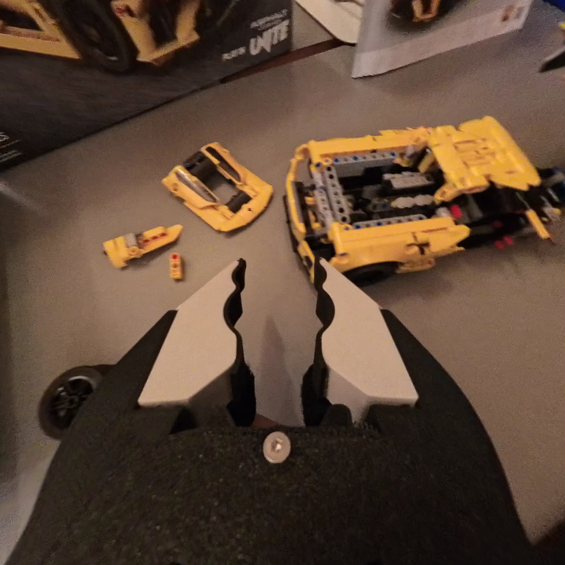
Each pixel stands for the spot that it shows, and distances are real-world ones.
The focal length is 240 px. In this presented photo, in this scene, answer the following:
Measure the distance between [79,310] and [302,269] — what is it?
0.633ft

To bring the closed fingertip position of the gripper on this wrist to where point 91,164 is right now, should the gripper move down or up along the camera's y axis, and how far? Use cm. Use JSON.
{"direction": "up", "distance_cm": 11.3}

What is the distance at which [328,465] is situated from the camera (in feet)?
0.154

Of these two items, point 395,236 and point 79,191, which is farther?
point 79,191

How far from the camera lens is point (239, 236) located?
0.224 m

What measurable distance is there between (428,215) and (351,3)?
404mm

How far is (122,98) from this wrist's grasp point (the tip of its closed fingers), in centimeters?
27.4

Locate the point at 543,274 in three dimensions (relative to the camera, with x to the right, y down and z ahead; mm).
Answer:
(229, -7, 208)

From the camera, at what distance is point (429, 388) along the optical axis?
65 mm

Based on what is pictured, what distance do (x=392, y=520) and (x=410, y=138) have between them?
0.236 meters

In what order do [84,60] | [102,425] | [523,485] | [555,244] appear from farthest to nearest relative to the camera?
1. [84,60]
2. [555,244]
3. [523,485]
4. [102,425]

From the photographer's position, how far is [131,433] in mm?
55

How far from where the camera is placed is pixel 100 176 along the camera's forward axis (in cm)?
24.9

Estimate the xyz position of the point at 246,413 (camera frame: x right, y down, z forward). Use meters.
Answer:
(-0.026, 0.095, 0.172)

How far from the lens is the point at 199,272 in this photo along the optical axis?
21.1cm

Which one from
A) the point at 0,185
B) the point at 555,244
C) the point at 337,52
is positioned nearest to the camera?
the point at 555,244

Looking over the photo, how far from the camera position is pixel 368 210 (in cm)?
18.1

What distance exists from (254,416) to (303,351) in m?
0.059

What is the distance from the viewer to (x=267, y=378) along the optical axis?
0.593ft

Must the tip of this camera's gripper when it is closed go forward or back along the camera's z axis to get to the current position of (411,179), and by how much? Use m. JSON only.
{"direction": "forward", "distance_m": 0.034}

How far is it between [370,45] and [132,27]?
25.0 centimetres

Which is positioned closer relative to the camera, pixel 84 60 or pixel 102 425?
pixel 102 425

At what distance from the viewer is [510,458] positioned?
0.530 ft

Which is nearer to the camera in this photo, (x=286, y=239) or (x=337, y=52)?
(x=286, y=239)

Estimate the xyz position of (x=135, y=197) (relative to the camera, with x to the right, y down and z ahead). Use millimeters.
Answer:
(-148, -85, 239)

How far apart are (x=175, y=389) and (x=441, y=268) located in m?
0.228

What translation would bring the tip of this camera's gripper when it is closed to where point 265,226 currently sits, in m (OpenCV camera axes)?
(-0.016, -0.039, 0.075)
